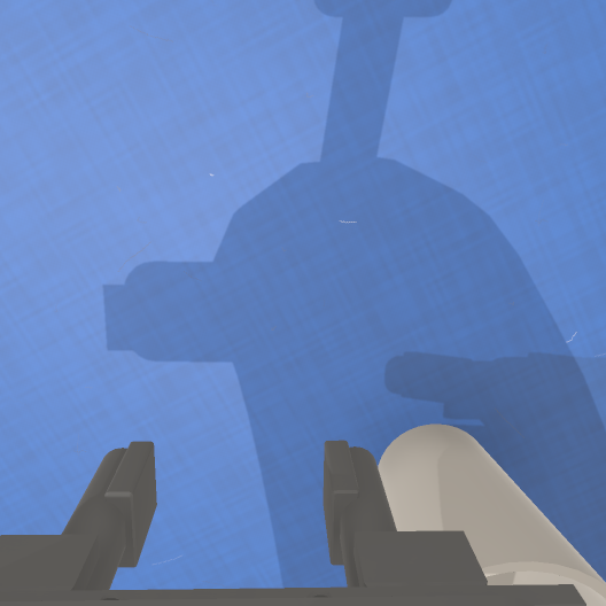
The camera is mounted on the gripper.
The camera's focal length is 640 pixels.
pixel [317, 545] vs the cup located at [490, 514] nearer: the cup located at [490, 514]
pixel [142, 165] camera range: 259 mm
Euclidean pixel [231, 342]–pixel [389, 93]: 121 mm
pixel [290, 155] z distance from camera: 258 mm
depth at pixel [573, 71]: 252 mm
